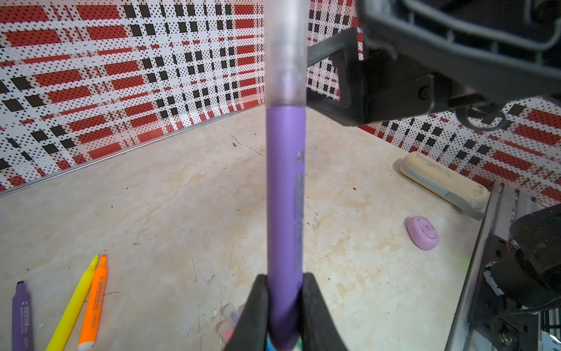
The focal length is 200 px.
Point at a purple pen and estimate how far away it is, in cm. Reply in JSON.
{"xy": [285, 13], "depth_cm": 5.5}
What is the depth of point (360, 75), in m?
0.14
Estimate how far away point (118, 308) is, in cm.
27.2
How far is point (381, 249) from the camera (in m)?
0.36
